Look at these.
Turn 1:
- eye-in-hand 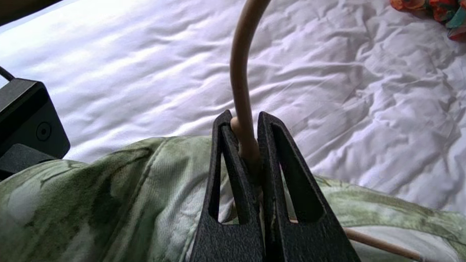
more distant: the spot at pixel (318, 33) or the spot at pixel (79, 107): The spot at pixel (318, 33)
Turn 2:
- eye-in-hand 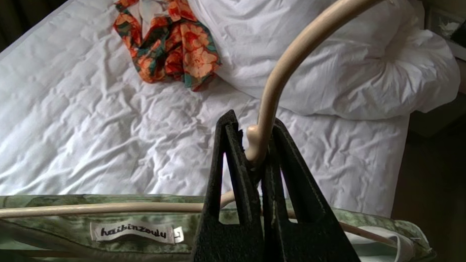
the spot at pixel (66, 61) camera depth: 930 mm
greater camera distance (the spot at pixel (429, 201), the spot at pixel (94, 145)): The spot at pixel (429, 201)
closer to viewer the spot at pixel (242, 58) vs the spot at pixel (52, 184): The spot at pixel (52, 184)
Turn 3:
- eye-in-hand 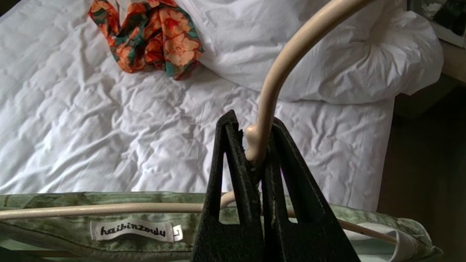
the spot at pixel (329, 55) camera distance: 883 mm
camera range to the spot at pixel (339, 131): 951 mm
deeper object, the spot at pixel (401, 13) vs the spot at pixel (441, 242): The spot at pixel (441, 242)
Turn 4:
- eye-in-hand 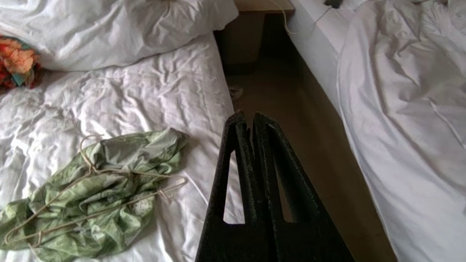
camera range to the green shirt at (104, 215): 731 mm
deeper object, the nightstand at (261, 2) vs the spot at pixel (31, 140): The nightstand at (261, 2)
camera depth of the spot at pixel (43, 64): 1071 mm
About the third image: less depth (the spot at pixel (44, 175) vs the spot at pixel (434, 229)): The spot at pixel (44, 175)
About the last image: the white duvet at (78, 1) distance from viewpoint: 1033 mm
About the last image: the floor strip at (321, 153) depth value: 1791 mm
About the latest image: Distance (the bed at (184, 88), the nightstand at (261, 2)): 952 mm
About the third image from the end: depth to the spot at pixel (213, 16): 941 mm
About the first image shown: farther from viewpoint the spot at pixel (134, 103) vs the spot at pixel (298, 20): The spot at pixel (298, 20)
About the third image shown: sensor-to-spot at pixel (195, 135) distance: 853 mm
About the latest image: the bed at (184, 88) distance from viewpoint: 1098 mm
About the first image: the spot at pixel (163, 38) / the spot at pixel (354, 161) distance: 441 mm
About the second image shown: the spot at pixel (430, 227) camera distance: 1602 mm
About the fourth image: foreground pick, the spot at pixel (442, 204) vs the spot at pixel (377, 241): The spot at pixel (442, 204)
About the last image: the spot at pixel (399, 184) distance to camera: 1012 mm
